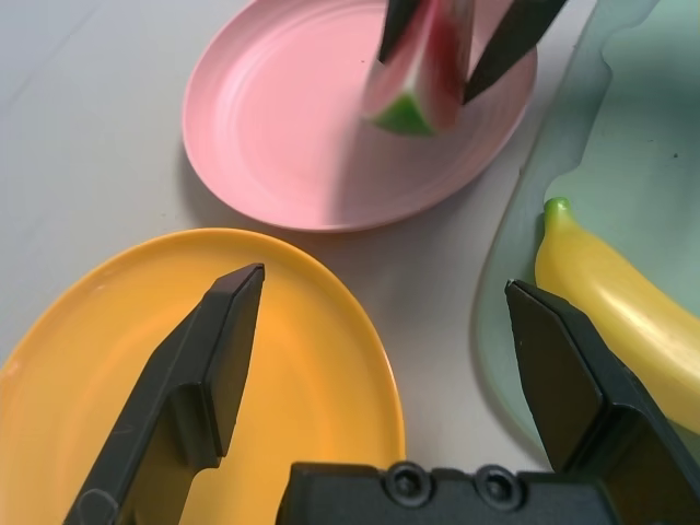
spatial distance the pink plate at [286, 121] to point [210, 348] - 0.203 m
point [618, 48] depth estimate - 0.226 m
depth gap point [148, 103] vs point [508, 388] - 0.126 m
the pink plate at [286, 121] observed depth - 0.260 m
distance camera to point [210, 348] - 0.086 m
